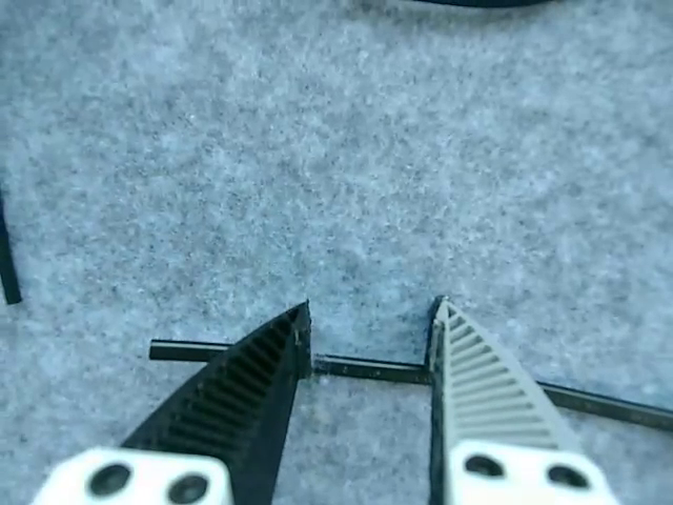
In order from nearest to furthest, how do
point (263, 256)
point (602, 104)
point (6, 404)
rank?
point (602, 104) → point (263, 256) → point (6, 404)

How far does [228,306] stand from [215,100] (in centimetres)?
5.6

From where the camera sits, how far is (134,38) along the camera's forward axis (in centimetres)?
12.6

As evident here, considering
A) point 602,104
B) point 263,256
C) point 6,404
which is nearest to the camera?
point 602,104

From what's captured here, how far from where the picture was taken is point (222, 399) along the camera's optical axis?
95 millimetres

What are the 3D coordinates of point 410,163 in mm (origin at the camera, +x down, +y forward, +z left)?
(-23, 121, -19)

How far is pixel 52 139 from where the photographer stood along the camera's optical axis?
0.134m

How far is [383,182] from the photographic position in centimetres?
12.3

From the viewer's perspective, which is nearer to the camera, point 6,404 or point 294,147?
point 294,147

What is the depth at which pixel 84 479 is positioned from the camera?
7.1 centimetres

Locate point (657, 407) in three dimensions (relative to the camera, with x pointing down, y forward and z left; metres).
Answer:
(0.040, 0.122, -0.083)

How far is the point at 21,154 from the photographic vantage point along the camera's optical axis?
0.447 ft

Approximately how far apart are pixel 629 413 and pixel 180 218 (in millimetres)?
130

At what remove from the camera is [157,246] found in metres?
0.136

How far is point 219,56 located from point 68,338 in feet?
0.311

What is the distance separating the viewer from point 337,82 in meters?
0.120

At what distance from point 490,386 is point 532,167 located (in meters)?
0.055

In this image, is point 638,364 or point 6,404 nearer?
point 638,364

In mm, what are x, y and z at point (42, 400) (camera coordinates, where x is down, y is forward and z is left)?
(46, 150, 92)

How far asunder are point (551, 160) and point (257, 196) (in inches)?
2.95

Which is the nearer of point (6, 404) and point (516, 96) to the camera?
point (516, 96)

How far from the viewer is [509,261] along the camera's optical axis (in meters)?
0.122

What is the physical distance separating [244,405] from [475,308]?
6.5cm
